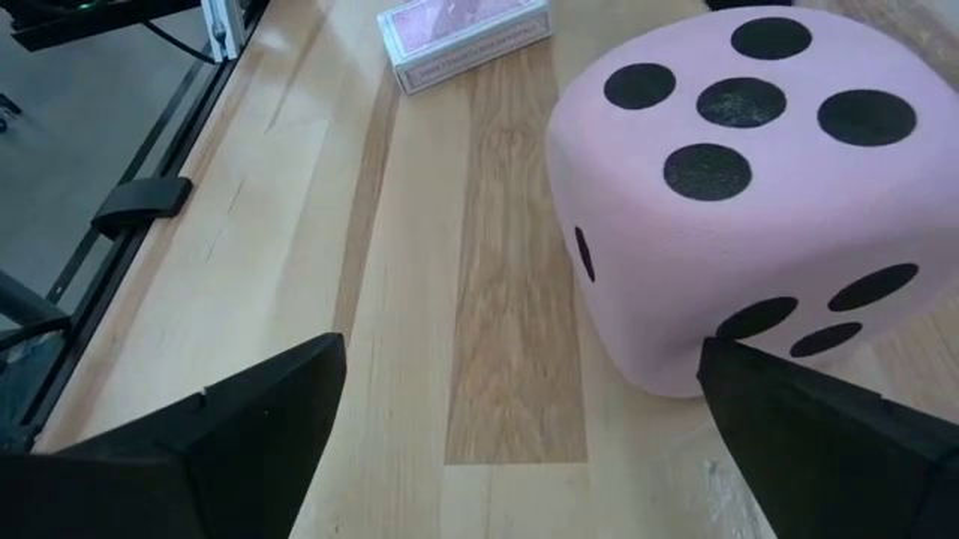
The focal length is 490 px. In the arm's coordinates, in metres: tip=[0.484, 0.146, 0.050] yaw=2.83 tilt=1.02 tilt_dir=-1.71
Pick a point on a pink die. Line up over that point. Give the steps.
Pink die: pixel (754, 136)
Where the gripper would land: (562, 436)
Gap right in the picture ≈ 0.054 m
Gap up in the picture ≈ 0.032 m
Picture right, in the arm's axes = (cos(yaw), sin(yaw)) = (cos(2.83), sin(2.83)) = (-0.952, 0.307)
Picture up, in the arm's axes = (-sin(yaw), cos(yaw)) = (-0.307, -0.952)
Move = gap right × picture right + gap up × picture up = 0.054 × (-0.952, 0.307) + 0.032 × (-0.307, -0.952) = (-0.061, -0.014) m
Goal = tip + move = (0.484, 0.146) + (-0.061, -0.014) = (0.423, 0.132) m
Length of the move = √((-0.061)² + (-0.014)²) = 0.063 m
Lined up already (within 0.02 m)? 0.063 ≥ 0.02, so no
